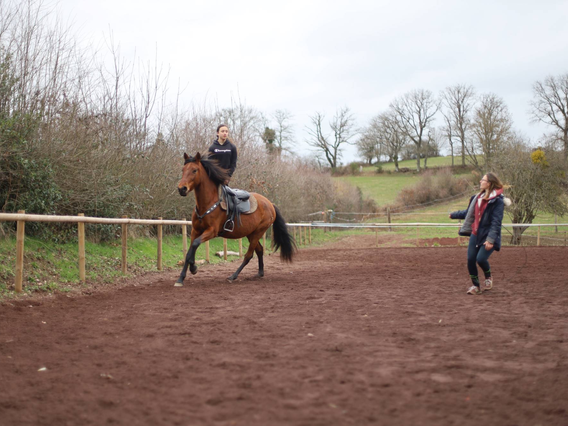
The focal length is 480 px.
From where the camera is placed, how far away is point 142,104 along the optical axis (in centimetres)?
1340

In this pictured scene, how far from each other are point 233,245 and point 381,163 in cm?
5040

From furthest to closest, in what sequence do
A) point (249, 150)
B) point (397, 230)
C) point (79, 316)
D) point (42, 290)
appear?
point (397, 230) → point (249, 150) → point (42, 290) → point (79, 316)

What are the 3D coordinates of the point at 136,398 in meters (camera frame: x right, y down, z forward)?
(-0.91, 1.14, 2.94)

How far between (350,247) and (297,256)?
7.16 m

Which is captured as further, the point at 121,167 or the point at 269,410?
the point at 121,167

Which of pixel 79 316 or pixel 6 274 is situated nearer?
pixel 79 316

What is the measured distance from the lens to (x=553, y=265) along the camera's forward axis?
11.8 m

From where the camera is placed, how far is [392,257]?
1540cm

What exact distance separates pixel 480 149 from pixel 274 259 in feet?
111

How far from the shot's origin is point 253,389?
9.95ft

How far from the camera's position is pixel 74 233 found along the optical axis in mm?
9861

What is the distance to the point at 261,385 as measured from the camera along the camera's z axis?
3093mm

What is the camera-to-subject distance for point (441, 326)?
4.89m

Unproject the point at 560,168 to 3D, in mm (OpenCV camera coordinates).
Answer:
(14414, -2336, 25307)

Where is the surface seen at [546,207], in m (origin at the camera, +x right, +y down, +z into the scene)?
(13.26, -0.26, 24.52)

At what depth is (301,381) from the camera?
3.16 m

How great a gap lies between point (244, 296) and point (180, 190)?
1.94 m

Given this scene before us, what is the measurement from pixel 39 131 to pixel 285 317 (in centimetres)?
688

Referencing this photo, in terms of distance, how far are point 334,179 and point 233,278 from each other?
33212mm

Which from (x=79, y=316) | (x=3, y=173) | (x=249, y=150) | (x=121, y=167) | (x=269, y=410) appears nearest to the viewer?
(x=269, y=410)

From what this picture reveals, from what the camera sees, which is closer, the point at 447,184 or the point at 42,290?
the point at 42,290

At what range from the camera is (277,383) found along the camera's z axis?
3.13 m
